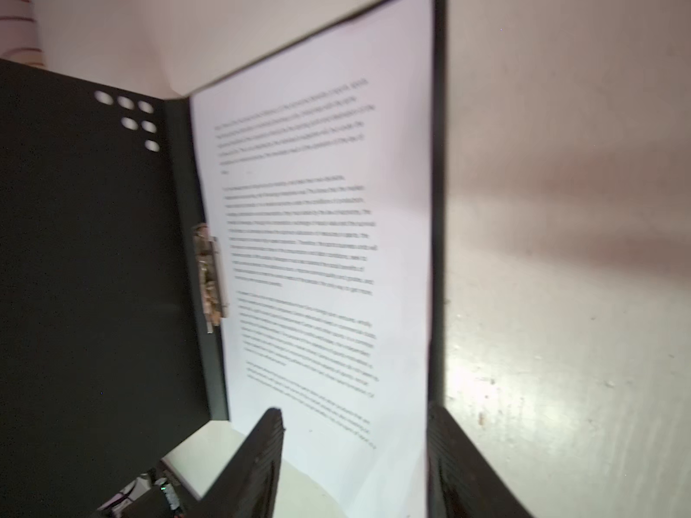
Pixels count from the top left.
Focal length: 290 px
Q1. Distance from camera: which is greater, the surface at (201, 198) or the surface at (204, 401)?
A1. the surface at (204, 401)

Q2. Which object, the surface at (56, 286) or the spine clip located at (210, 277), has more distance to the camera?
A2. the spine clip located at (210, 277)

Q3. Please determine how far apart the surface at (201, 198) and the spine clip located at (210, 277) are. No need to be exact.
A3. 3 inches

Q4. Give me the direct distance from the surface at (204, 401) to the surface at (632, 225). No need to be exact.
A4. 15 inches

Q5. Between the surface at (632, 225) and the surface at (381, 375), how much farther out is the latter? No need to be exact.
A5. 3 inches

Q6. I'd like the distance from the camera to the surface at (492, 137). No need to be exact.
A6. 5 inches

